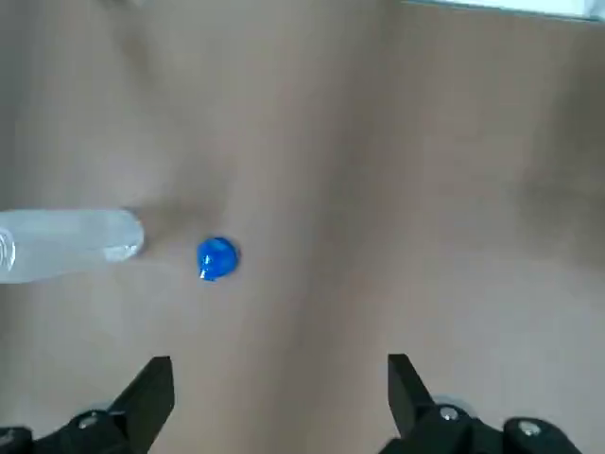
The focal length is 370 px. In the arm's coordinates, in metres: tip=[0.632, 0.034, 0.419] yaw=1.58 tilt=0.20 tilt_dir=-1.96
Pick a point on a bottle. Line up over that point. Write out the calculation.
Bottle: at (44, 243)
Going straight down, the gripper lands at: (348, 253)
Gap right in the picture ≈ -0.352 m
Gap up in the picture ≈ 0.027 m
Picture right, in the arm's axes = (cos(yaw), sin(yaw)) = (cos(1.58), sin(1.58)) = (-0.009, 1.000)
Picture up, in the arm's axes = (-sin(yaw), cos(yaw)) = (-1.000, -0.009)
Move = gap right × picture right + gap up × picture up = -0.352 × (-0.009, 1.000) + 0.027 × (-1.000, -0.009) = (-0.024, -0.352) m
Target = tip + move = (0.632, 0.034) + (-0.024, -0.352) = (0.608, -0.318) m
Distance to move = √((-0.024)² + (-0.352)²) = 0.353 m
Lined up before moving (within 0.02 m)? 0.353 ≥ 0.02, so no
